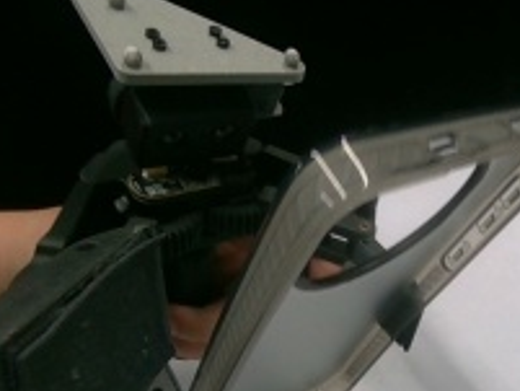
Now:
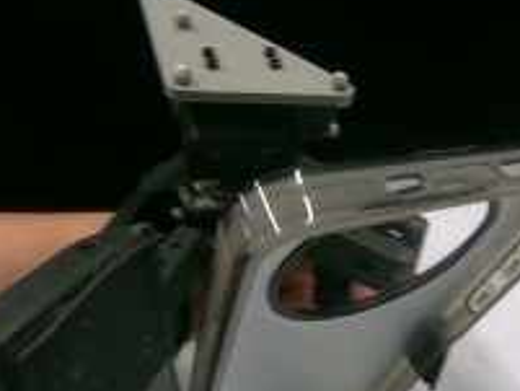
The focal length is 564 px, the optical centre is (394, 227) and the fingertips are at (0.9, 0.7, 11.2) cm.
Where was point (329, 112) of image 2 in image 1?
[278, 91]
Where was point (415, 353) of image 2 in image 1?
[386, 318]
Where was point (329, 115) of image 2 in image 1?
[278, 94]
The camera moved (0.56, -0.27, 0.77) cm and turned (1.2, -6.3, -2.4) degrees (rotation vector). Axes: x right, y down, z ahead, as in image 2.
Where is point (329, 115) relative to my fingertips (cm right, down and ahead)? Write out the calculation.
Match in image 1: (278, 94)
Lens distortion: small, but there's too little parallax to triangulate reliably
Depth by eye ≈ 21.3 cm
Right of the camera = (x − centre x) × depth / focal length = (329 − 394) × 21.3 / 564 = -2.5 cm
Down from the camera = (y − centre y) × depth / focal length = (115 − 227) × 21.3 / 564 = -4.2 cm
From the fingertips = (right, down, depth) − fingertips = (-2.5, -4.2, 21.3) − (0.9, 0.7, 11.2) = (-3.4, -4.9, 10.1) cm
Between the fingers? no
